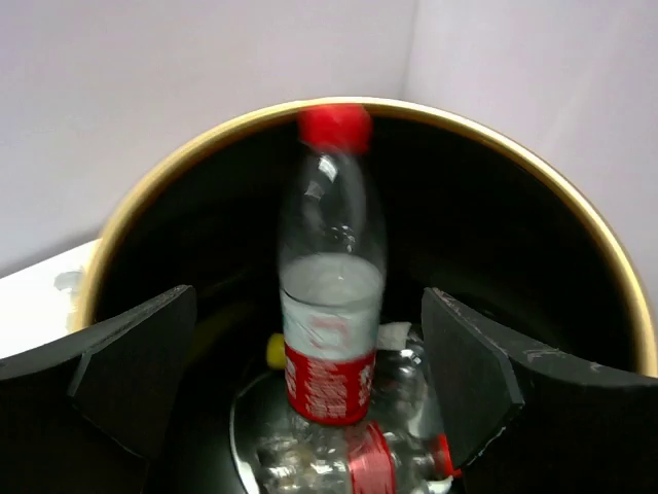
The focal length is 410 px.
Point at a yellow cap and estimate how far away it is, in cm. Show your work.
Position in the image: (275, 350)
Opposite edges: (275, 332), (275, 368)
Size in the image = 368 - 332 = 36 px
Physical size ~ 3.2 cm
Distance from the camera = focal length * physical size / size in the image = 410 * 3.2 / 36 = 36.4 cm
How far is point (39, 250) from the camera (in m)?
0.491
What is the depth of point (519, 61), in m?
0.423
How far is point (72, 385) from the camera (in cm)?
7.8
